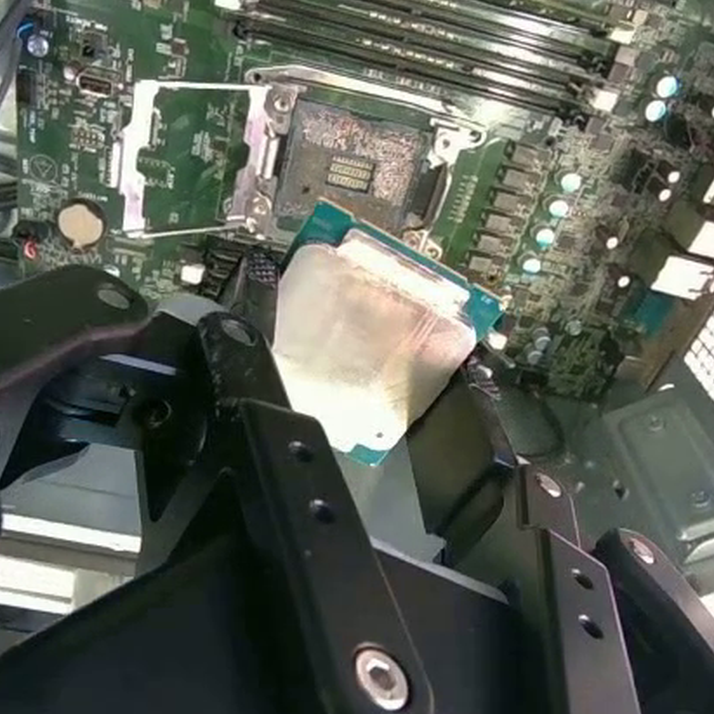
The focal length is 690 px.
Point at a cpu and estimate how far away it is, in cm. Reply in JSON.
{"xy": [367, 337], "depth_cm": 13.8}
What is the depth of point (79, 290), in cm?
10.1
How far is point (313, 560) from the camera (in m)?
0.07
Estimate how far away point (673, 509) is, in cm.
26.2
